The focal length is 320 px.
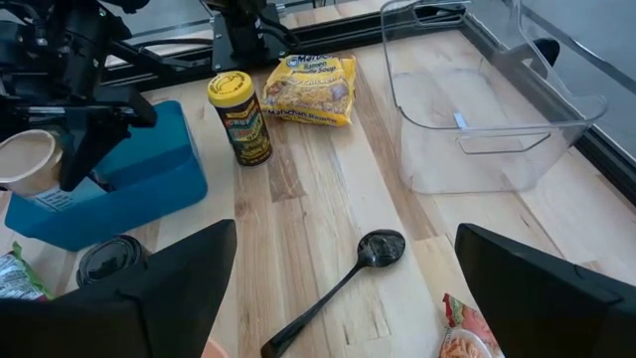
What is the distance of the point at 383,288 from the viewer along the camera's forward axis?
0.298 metres

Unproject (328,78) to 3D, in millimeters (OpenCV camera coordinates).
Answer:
(14, -139, 436)

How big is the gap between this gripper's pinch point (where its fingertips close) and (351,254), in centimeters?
22.1

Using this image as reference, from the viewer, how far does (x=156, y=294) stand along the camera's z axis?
0.209 ft

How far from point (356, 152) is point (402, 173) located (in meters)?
0.071

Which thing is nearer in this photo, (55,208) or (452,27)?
(55,208)

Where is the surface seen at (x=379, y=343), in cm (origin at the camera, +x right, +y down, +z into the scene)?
(5.1, 13.6, 26.9)

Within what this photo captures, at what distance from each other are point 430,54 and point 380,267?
0.387 meters

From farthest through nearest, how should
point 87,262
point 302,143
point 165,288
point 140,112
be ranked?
point 302,143 > point 140,112 > point 87,262 > point 165,288

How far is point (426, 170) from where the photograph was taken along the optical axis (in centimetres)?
32.7

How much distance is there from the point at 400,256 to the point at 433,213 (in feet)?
0.212

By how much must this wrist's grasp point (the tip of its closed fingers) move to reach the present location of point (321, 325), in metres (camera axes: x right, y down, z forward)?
(-0.008, 0.108, 0.174)

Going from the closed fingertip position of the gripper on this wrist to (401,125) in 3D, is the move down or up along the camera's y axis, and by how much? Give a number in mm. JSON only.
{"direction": "up", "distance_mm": 70}

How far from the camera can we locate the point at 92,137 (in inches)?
12.24

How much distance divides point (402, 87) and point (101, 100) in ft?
1.253

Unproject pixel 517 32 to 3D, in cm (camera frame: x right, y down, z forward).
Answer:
(28.5, -21.3, 45.9)

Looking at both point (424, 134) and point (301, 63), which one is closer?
point (424, 134)

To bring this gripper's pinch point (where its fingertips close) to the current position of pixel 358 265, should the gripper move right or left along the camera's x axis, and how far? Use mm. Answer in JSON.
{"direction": "right", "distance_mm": 27}

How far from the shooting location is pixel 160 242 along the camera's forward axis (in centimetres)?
35.5

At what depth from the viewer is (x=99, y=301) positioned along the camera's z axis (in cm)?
5.6

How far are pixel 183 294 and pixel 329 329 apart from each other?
0.234 m

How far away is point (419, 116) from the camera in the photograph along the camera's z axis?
0.437 m

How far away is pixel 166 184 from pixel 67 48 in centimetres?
15.7

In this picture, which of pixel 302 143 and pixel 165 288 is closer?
pixel 165 288

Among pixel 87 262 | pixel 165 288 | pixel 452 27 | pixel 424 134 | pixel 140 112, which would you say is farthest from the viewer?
pixel 452 27

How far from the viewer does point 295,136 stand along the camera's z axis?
0.439m

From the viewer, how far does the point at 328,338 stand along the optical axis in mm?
276
